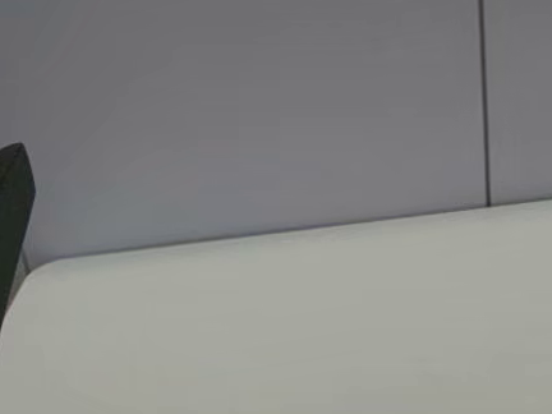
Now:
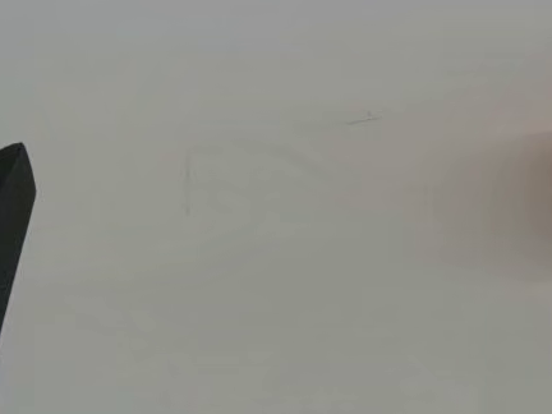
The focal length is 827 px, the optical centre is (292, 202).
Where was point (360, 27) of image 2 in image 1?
out of view
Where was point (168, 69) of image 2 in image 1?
out of view
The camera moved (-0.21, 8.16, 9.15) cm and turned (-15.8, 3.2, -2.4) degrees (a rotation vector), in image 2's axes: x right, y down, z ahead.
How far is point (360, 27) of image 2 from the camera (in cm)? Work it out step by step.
Match in image 1: out of view, so can't triangulate
Estimated depth ≈ 39.1 cm
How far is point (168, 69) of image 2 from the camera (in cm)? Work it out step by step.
Match in image 1: out of view, so can't triangulate
Estimated depth ≈ 37.6 cm
